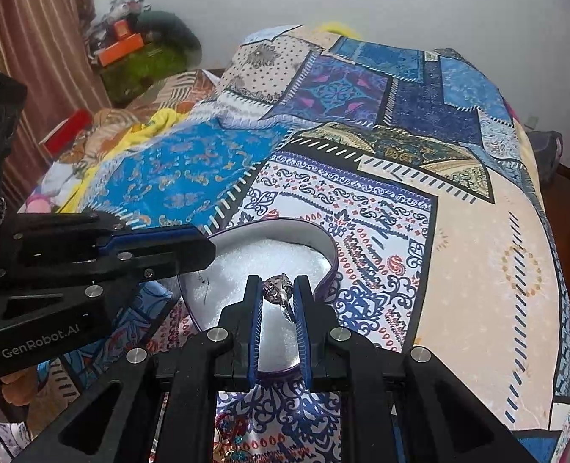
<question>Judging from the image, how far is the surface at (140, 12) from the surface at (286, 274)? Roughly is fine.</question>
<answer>approx 71 inches</answer>
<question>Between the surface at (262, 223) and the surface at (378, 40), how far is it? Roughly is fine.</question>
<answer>Around 54 inches.</answer>
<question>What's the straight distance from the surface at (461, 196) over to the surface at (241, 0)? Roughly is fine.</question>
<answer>The distance is about 61 inches.</answer>
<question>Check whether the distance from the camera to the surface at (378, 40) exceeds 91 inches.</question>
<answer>no</answer>
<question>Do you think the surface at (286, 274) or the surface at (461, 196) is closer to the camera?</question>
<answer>The surface at (286, 274) is closer.</answer>
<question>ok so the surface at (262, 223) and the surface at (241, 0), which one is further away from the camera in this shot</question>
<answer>The surface at (241, 0) sits farther back.</answer>
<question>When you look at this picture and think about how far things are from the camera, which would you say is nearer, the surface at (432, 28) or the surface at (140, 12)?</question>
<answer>I'd say the surface at (432, 28).</answer>
